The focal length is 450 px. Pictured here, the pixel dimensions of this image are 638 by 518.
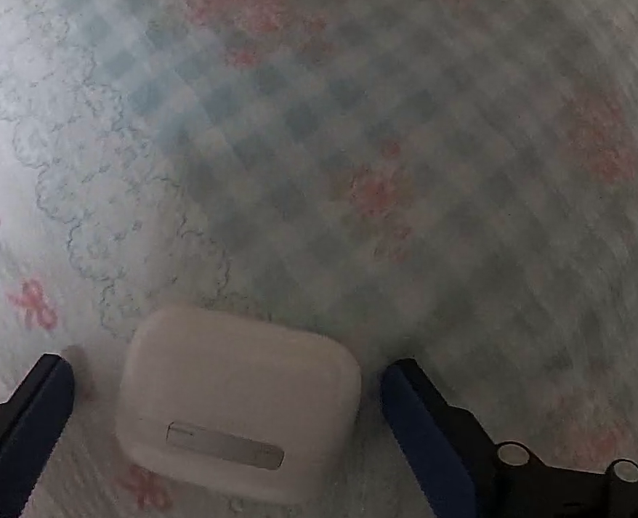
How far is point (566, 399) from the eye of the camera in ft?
0.41

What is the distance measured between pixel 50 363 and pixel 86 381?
0.041ft

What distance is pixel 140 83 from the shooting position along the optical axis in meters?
0.12

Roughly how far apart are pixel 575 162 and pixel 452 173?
0.184 ft

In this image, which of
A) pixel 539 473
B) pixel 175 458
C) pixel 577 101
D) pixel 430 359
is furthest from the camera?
pixel 577 101

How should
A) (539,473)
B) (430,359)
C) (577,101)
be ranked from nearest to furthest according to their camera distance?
(539,473) < (430,359) < (577,101)

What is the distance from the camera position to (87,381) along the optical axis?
0.11 m

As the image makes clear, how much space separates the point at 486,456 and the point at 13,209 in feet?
0.45

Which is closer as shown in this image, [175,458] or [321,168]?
[175,458]

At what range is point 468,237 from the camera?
0.13 meters

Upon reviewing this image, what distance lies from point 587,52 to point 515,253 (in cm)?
10.9

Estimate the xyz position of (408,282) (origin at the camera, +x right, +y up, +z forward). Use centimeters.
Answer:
(2.6, -0.7, 12.5)

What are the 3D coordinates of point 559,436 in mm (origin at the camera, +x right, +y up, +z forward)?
(81, -56, 123)

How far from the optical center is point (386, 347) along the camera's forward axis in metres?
0.12

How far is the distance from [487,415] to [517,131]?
9.3 centimetres

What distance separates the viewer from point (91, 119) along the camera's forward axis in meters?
0.12

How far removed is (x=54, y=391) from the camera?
0.313ft

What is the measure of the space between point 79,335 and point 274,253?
0.192 ft

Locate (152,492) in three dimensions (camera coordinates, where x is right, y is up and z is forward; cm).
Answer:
(-4.3, -6.5, 10.5)

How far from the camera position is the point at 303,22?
13.4cm

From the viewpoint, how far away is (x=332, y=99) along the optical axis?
130 mm

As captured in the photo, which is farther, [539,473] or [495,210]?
[495,210]
